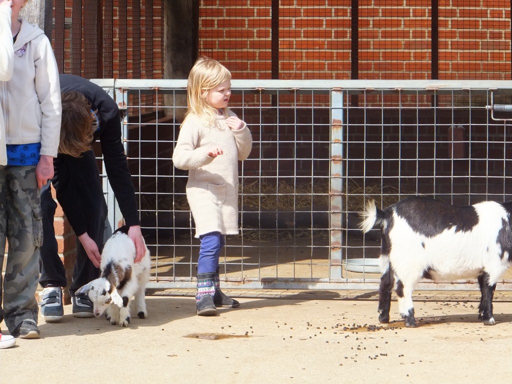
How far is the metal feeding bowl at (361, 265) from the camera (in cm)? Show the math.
Endpoints: (343, 265), (379, 265)
True size: about 28.5 cm
Apparent size = 379 - 343 = 36 px
Focal length: about 1490 px
Distance from the camera = focal length * true size / apparent size = 1490 * 28.5 / 36 = 1179.6 cm
